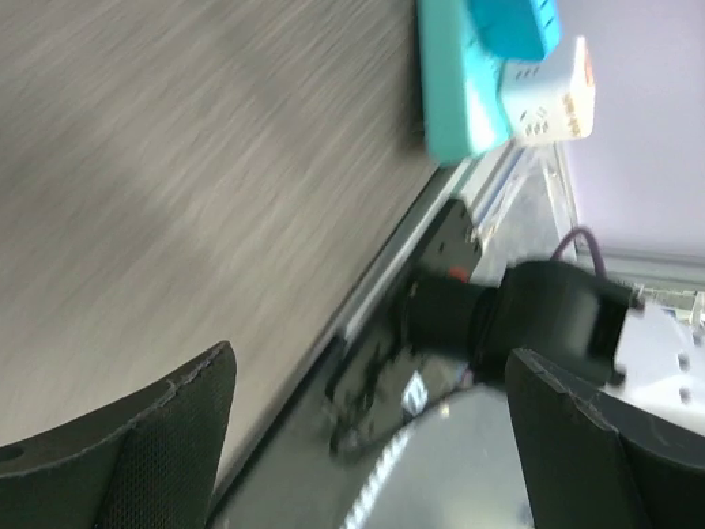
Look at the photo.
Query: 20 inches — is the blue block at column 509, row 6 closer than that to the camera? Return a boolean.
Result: true
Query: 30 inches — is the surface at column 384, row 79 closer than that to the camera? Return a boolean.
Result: true
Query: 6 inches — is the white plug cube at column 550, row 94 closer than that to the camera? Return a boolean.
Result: false
